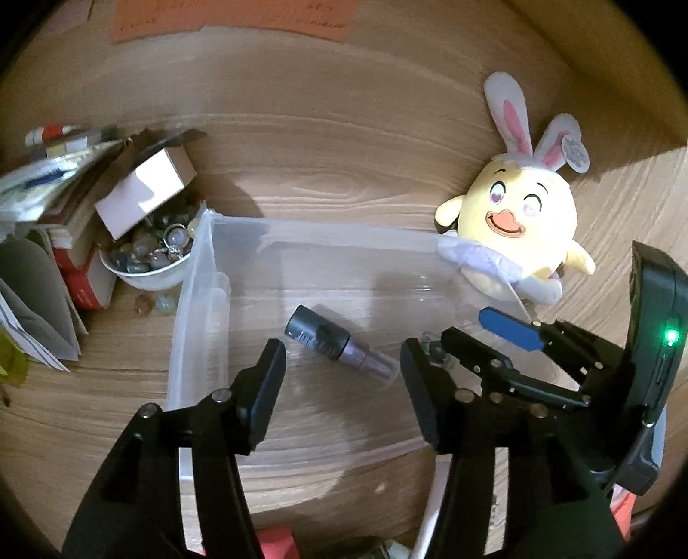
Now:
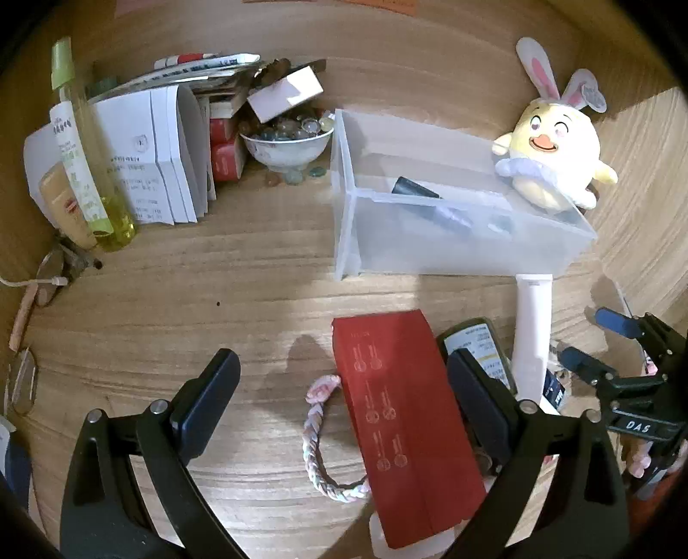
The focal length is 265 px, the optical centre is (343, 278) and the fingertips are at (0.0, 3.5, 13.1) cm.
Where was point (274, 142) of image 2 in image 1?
[128, 275]
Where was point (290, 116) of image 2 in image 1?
[151, 223]
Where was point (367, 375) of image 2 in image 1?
out of view
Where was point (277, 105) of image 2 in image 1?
[128, 214]
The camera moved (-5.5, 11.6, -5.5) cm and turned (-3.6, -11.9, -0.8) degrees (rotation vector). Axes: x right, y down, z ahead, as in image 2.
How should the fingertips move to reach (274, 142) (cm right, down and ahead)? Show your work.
Same point in image 1: (128, 275)
Lens distortion: too large to triangulate
Depth by eye: about 22.4 cm
Right of the camera: about -6.6 cm
Down from the camera: about -13.0 cm
Offset = (right, down, depth) - fingertips = (-6.6, -13.0, 22.4) - (0.0, 3.5, 13.1) = (-6.6, -16.5, 9.3) cm
Between the fingers? no
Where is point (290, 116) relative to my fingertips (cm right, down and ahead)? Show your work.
Same point in image 1: (151, 223)
Lens distortion: too large to triangulate
Depth by eye: about 24.2 cm
Right of the camera: about -5.7 cm
Down from the camera: about -17.3 cm
Offset = (right, down, depth) - fingertips = (-5.7, -17.3, 24.2) - (0.0, 3.5, 13.1) = (-5.7, -20.8, 11.1) cm
Between the fingers? no
